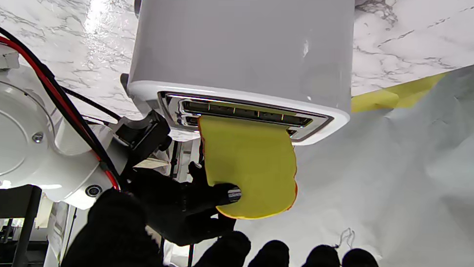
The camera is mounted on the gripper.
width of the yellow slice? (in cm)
10.0 centimetres
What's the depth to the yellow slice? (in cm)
29.5 centimetres
